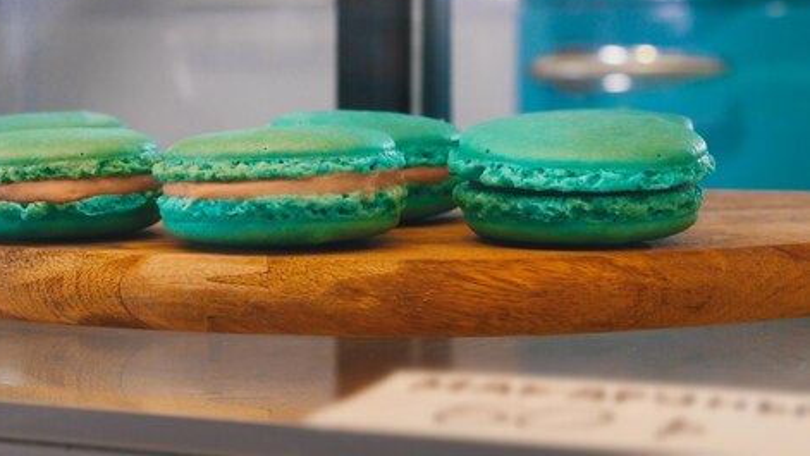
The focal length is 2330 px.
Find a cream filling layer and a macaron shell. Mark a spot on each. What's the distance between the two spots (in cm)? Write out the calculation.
Cream filling layer: pixel (286, 186), depth ≈ 43.7 cm
Macaron shell: pixel (583, 152), depth ≈ 44.2 cm
Offset in the image plane ≈ 5.7 cm
Depth offset = 44.2 - 43.7 = 0.5 cm
Straight-line distance = √(offset in the image plane² + depth offset²) = √(5.7² + 0.5²) = 5.7 cm
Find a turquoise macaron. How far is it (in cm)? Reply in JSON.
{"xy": [580, 176], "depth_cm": 44.0}
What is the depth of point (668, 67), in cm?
107.4
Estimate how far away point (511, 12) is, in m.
1.179
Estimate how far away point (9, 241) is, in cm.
46.5
